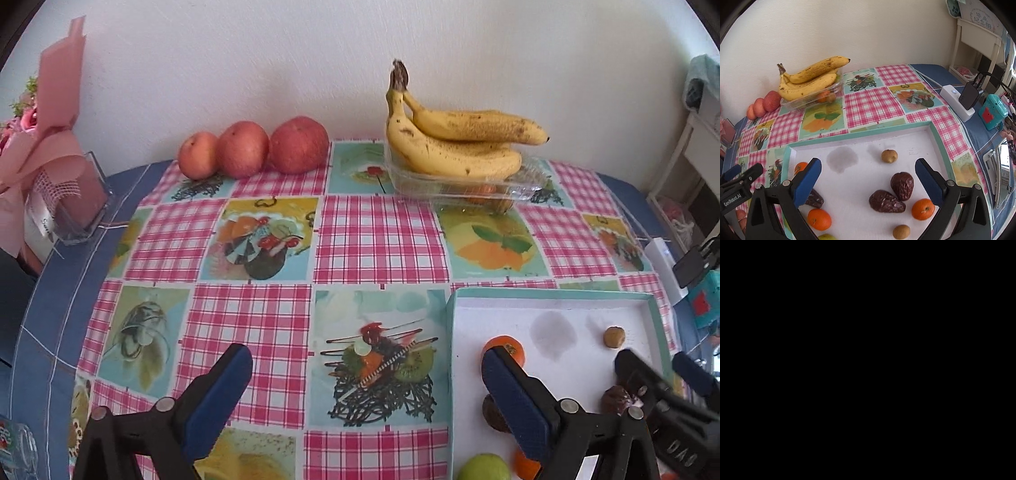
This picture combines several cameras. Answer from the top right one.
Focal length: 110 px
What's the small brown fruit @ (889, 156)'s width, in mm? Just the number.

26

